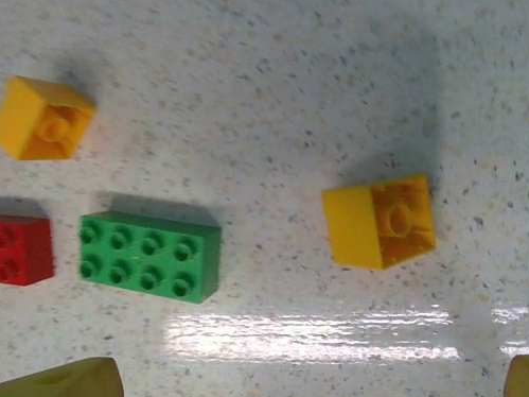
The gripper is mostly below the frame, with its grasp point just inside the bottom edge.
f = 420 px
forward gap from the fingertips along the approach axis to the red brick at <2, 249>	4.3 inches
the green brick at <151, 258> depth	7.4 inches
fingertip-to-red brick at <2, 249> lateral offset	Left 6.1 inches
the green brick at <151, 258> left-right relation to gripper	Left
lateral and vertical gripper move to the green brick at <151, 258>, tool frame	Left 2.8 inches, then down 1.0 inches
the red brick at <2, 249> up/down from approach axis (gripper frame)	Down 1.2 inches
